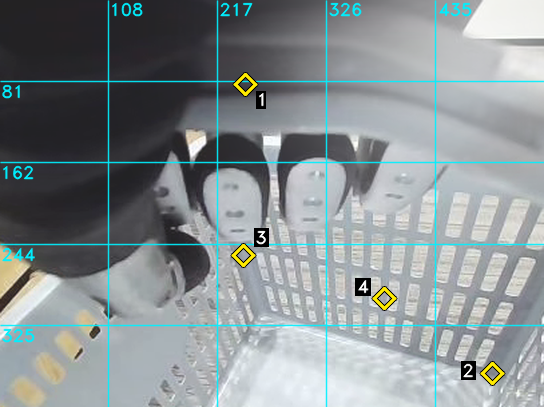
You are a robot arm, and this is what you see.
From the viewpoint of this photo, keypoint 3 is 338 mm away.
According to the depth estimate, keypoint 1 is 62 mm from the camera.
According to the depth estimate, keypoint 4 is 315 mm from the camera.
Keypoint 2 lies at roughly 315 mm from the camera.
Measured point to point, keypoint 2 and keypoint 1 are 341 mm apart.
